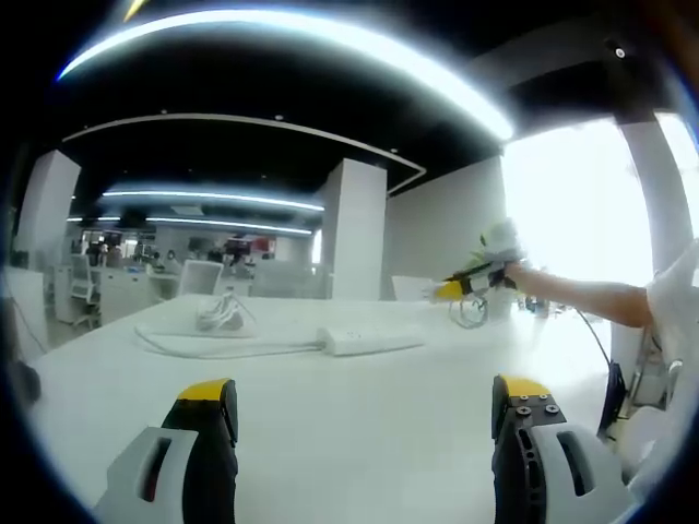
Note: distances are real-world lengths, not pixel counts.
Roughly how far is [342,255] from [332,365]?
2826 millimetres

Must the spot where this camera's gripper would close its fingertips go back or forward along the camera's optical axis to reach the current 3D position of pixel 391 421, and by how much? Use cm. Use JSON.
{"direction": "forward", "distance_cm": 4.1}

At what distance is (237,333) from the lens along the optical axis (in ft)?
1.234

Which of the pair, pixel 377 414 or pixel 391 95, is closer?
pixel 377 414

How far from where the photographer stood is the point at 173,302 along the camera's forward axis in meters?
0.561

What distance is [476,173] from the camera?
260.1 centimetres

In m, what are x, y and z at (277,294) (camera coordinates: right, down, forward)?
(-0.462, 0.110, 1.247)

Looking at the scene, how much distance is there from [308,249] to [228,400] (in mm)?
5416

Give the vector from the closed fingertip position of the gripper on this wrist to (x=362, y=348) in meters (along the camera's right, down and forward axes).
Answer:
(0.006, 0.065, 0.223)

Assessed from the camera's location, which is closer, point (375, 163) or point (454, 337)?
point (454, 337)

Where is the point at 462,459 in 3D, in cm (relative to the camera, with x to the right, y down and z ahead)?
(7.1, 12.6, 10.9)

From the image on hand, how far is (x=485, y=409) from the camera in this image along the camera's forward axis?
0.564 feet

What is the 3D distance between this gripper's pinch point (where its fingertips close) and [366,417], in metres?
0.087

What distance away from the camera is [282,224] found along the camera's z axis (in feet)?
16.520

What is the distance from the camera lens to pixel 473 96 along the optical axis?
156.2cm

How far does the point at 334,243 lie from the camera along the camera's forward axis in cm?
307.3

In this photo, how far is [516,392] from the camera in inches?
3.06

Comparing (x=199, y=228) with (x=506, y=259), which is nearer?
(x=506, y=259)

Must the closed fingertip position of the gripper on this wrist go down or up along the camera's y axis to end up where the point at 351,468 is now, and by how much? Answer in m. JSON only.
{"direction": "down", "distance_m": 0.071}

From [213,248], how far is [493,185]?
5.383 meters

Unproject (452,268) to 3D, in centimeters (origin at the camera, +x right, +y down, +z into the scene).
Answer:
(127.5, -9.1, 299.4)

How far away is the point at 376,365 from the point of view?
12.04 inches

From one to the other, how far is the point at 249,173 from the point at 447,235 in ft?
11.343

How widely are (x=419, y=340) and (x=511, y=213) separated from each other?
2.562m

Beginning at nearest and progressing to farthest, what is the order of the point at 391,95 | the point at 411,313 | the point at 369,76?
the point at 411,313 → the point at 369,76 → the point at 391,95

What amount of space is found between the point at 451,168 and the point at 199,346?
355.5cm

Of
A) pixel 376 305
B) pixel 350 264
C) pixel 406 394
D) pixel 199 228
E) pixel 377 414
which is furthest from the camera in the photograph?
pixel 199 228
